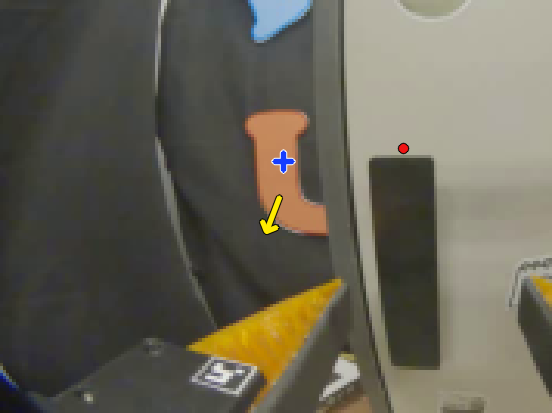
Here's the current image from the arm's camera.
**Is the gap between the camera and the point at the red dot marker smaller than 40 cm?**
Yes.

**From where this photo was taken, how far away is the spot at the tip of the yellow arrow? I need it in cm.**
88 cm.

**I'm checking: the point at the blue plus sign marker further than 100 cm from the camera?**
No.

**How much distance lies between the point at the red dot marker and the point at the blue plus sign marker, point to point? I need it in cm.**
63 cm.

